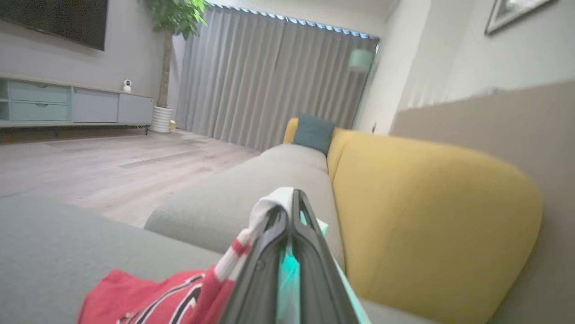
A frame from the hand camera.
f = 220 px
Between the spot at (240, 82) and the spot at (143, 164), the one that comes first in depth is the spot at (143, 164).
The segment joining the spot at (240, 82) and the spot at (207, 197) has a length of 3.42 meters.
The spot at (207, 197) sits 0.68 meters from the camera.
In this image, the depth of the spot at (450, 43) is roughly 1.49 meters.
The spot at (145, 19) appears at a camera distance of 2.70 meters.
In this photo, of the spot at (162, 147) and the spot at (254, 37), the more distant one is the spot at (254, 37).
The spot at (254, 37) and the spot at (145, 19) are 1.50 meters apart.
